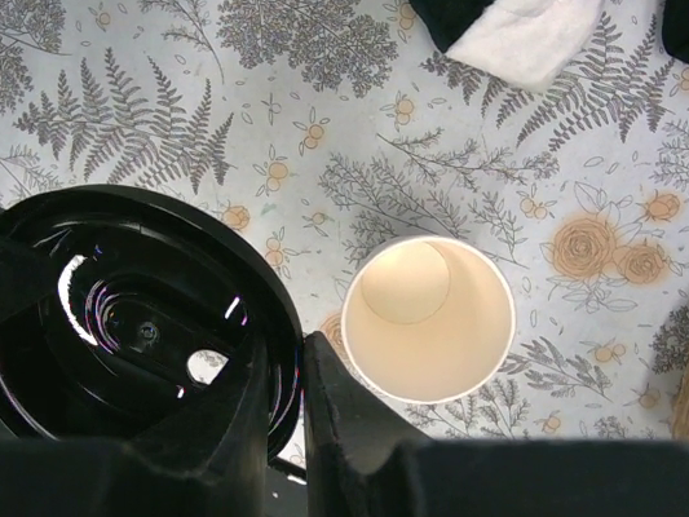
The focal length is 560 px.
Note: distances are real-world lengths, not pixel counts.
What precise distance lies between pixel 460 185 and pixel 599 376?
0.17m

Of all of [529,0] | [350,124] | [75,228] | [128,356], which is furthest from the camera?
[350,124]

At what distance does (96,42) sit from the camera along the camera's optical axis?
37.1 centimetres

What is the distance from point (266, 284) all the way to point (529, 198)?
11.76 inches

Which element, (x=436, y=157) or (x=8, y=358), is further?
(x=436, y=157)

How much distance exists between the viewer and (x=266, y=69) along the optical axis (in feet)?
1.23

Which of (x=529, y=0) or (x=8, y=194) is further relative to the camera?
(x=8, y=194)

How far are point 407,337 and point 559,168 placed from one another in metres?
0.15

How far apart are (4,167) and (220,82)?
0.17 m

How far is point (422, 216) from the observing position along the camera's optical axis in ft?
1.29

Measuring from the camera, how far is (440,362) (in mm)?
335

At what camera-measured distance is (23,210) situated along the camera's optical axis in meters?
0.12

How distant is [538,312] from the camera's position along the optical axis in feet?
1.32

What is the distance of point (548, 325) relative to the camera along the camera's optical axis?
0.41 metres

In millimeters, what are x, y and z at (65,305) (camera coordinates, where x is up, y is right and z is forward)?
(-13, -76, 145)

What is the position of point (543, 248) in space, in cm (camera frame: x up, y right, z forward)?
(0.6, 13.4, 39.6)

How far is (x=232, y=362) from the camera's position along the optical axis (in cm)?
11.7

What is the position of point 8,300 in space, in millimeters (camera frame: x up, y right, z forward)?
(-10, -79, 123)

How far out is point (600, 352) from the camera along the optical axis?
40.8 cm

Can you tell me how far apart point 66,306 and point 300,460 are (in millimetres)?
313

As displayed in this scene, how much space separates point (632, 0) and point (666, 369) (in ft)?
0.81

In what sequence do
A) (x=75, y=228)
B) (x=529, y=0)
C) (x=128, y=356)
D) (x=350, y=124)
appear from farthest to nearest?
(x=350, y=124), (x=529, y=0), (x=128, y=356), (x=75, y=228)

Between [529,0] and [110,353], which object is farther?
[529,0]
